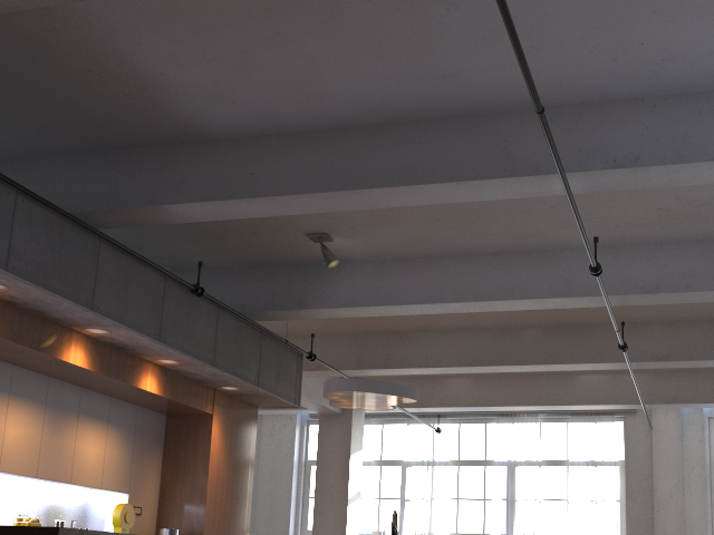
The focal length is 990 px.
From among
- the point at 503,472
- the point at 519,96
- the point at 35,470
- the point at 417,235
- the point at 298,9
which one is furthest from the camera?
the point at 503,472

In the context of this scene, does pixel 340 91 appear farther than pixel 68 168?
No

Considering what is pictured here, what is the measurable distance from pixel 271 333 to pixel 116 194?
324cm

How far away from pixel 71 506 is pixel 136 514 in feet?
2.53

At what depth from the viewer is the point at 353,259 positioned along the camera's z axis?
33.3ft

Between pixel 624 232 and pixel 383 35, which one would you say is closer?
pixel 383 35

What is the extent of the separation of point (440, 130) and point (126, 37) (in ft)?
7.10

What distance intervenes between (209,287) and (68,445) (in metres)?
2.39

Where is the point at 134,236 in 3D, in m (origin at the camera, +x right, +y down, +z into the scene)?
(-2.17, -0.29, 9.85)

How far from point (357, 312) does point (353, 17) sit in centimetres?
472

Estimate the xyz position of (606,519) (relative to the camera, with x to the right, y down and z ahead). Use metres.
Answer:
(4.31, 4.36, 16.58)

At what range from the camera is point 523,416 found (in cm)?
1760

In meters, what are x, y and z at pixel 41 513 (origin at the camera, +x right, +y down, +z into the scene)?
(-2.85, 2.23, 8.97)

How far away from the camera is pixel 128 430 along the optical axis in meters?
9.96

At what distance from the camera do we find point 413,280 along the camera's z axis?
32.5 feet

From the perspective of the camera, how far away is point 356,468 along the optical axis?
1572cm

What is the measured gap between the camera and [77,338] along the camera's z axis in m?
8.37

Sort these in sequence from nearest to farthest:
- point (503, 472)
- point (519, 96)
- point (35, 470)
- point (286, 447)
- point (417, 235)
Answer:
point (519, 96)
point (35, 470)
point (417, 235)
point (503, 472)
point (286, 447)

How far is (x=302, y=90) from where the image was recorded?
679 cm

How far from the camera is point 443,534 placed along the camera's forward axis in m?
17.4

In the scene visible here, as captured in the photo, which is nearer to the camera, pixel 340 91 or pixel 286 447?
pixel 340 91

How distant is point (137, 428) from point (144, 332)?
2.07 metres

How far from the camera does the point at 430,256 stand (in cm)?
993
